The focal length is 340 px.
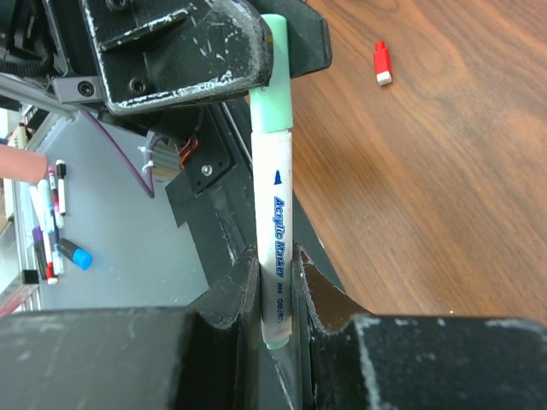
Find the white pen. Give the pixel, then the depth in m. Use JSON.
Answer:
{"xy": [275, 205], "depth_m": 0.111}

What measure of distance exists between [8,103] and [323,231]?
4.397 feet

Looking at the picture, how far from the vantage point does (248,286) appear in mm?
95

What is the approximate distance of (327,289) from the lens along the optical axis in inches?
3.66

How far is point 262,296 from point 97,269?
49.4 centimetres

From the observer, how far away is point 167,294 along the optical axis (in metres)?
0.430

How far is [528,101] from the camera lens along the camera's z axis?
249mm

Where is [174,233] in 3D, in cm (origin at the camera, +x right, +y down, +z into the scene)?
(-13.8, 3.1, 43.9)

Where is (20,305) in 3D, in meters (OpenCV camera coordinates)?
(-0.512, 0.188, 0.655)

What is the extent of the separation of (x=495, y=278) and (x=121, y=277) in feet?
1.515

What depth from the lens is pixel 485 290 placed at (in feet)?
0.812

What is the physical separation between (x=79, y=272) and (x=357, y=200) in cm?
48.5

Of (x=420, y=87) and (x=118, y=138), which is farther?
(x=118, y=138)

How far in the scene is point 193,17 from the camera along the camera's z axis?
0.306 feet

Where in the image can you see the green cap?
(272, 81)

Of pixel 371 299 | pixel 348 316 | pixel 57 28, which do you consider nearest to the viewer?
pixel 348 316

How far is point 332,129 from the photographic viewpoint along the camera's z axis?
339 mm

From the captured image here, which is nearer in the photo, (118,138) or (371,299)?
(371,299)

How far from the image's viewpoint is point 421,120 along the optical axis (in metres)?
0.291
